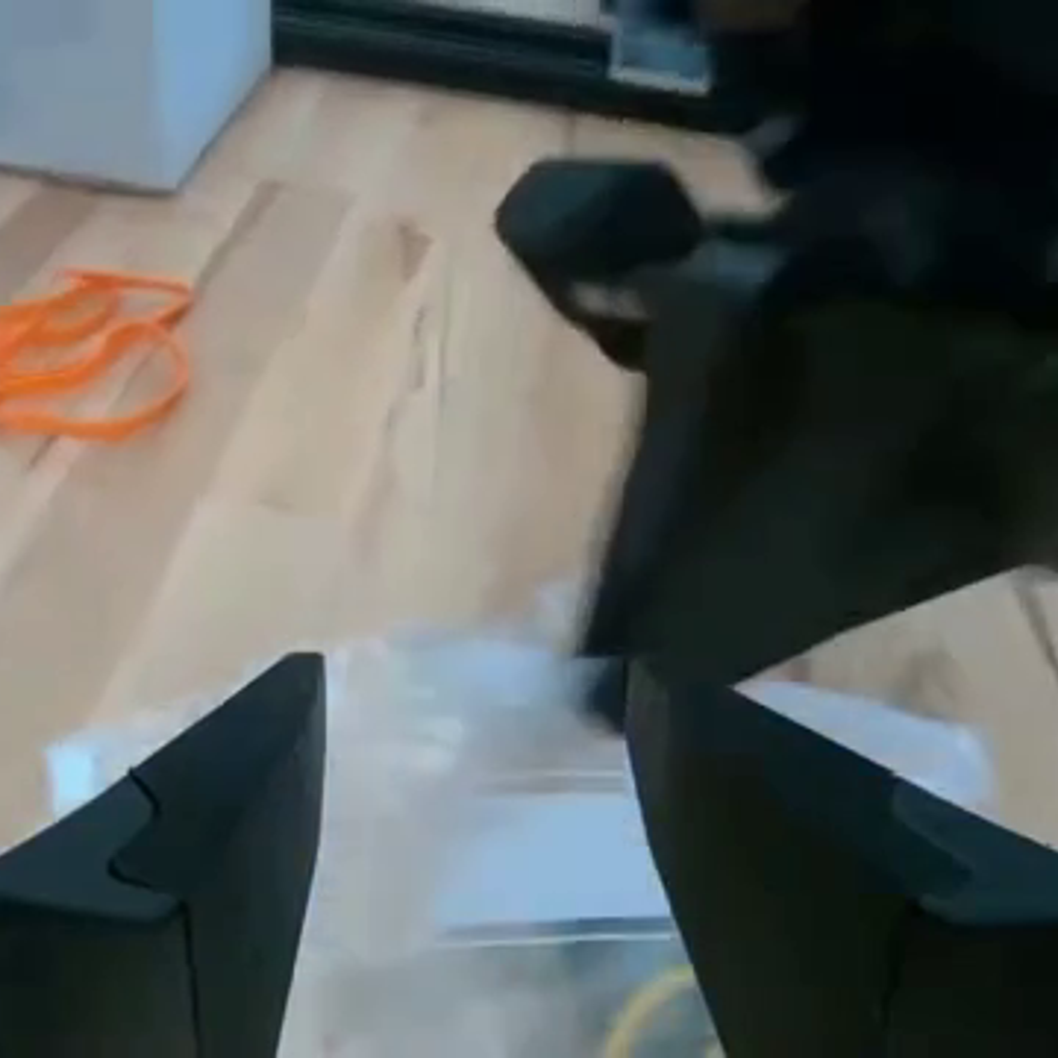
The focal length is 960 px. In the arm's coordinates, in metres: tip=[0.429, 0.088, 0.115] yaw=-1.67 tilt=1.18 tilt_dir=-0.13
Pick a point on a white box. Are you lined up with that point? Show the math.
White box: pixel (89, 89)
Spot straight below the gripper: (408, 1056)
Error right in the picture ≈ -0.128 m
Error up in the picture ≈ 0.324 m
Picture right, in the arm's axes = (cos(yaw), sin(yaw)) = (cos(-1.67), sin(-1.67)) = (-0.099, -0.995)
Picture up, in the arm's axes = (-sin(yaw), cos(yaw)) = (0.995, -0.099)
Move = error right × picture right + error up × picture up = -0.128 × (-0.099, -0.995) + 0.324 × (0.995, -0.099) = (0.335, 0.095) m
New position = tip + move = (0.429, 0.088) + (0.335, 0.095) = (0.764, 0.183) m
Distance to move = √(0.335² + 0.095²) = 0.348 m
Lined up (within 0.02 m)? 0.348 ≥ 0.02, so no
